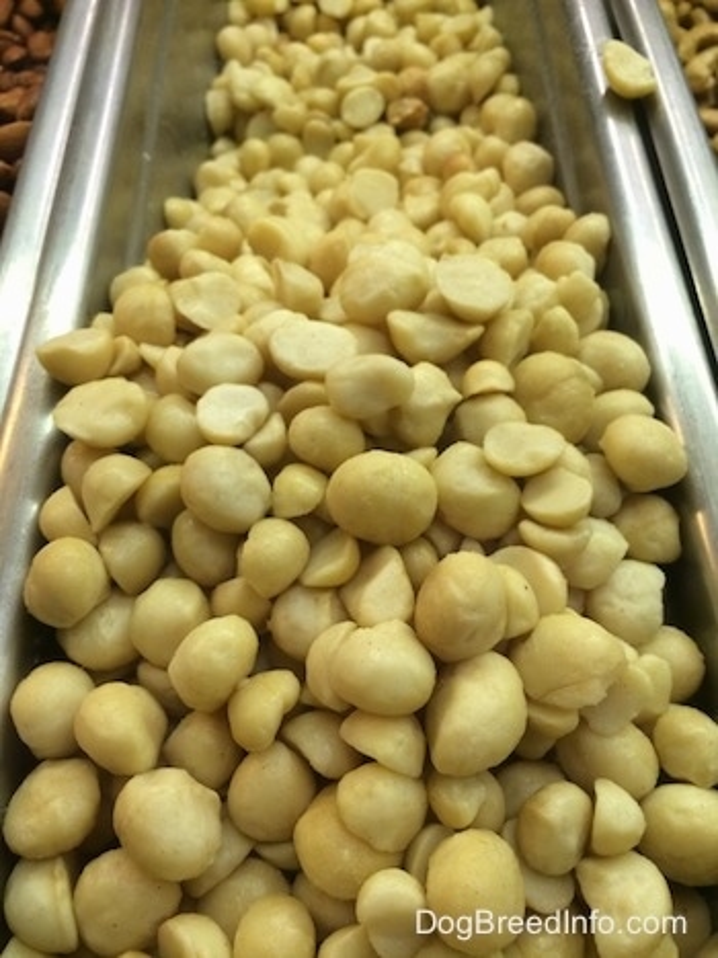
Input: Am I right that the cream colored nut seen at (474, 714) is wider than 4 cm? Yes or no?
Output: no
